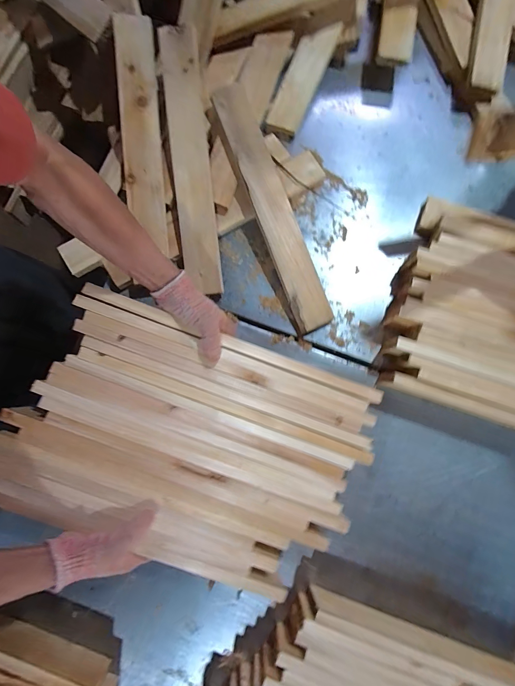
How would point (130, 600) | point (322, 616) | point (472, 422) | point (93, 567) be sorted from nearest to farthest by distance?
point (93, 567), point (322, 616), point (130, 600), point (472, 422)

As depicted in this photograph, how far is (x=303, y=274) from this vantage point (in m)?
0.616

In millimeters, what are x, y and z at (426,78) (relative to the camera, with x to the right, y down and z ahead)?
(377, -590, 746)

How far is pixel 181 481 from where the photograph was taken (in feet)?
1.622

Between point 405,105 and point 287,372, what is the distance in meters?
0.652

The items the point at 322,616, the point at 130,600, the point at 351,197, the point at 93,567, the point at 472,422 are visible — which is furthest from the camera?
the point at 351,197

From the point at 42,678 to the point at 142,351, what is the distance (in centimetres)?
50.6

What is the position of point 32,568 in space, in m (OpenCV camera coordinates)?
(-0.288, 0.289, 0.402)

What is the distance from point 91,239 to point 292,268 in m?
0.342

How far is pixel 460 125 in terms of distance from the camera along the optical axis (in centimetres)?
71.4

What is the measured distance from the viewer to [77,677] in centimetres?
47.4

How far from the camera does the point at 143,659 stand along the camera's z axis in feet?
1.711

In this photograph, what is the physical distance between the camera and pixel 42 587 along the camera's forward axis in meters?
0.399

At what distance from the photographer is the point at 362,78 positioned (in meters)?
0.733

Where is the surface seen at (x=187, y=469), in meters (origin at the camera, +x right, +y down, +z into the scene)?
(-0.110, 0.198, 0.499)

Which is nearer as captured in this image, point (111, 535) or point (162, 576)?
point (111, 535)

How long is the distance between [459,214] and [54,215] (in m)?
0.706

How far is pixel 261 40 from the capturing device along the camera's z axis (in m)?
0.679

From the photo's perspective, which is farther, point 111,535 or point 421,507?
point 421,507

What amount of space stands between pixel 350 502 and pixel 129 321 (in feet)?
1.601

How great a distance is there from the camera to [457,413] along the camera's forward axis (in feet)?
2.010

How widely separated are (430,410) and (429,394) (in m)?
0.059

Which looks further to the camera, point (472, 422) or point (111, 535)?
point (472, 422)
